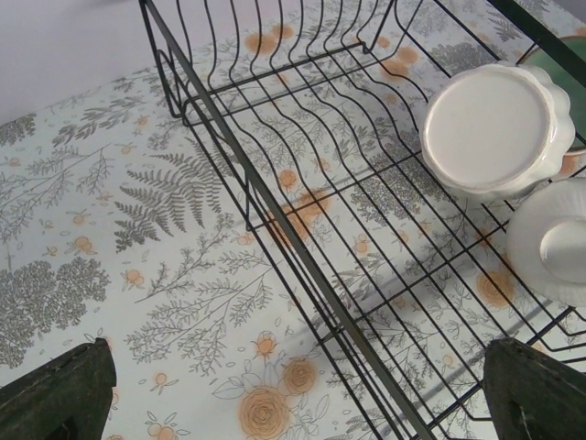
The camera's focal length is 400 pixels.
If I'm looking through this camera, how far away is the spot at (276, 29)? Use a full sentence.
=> The depth of the spot at (276, 29) is 53.3 centimetres.
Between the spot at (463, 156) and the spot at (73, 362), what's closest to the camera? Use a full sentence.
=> Between the spot at (463, 156) and the spot at (73, 362), the lens is nearest to the spot at (73, 362).
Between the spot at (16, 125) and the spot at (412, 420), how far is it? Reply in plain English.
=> Straight-line distance, the spot at (412, 420) to the spot at (16, 125): 45.6 centimetres.
